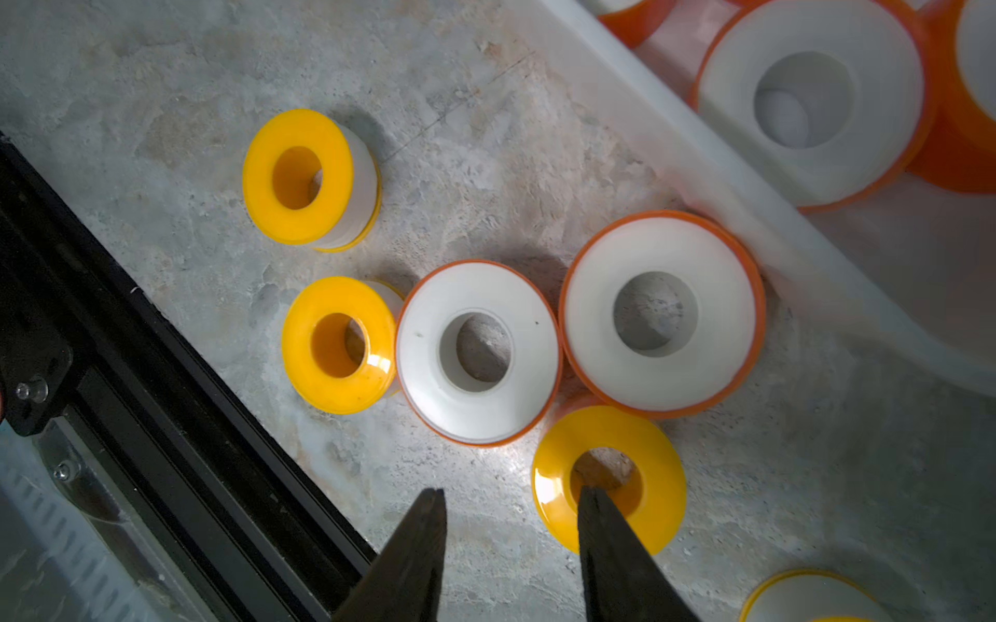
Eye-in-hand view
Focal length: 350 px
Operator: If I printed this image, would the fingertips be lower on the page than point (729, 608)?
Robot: no
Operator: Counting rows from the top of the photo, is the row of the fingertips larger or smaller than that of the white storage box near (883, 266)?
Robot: larger
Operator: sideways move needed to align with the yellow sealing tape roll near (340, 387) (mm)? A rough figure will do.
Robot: 73 left
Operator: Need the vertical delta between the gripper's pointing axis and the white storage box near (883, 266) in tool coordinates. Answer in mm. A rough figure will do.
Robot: 41 up
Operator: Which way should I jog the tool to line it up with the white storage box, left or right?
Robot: right
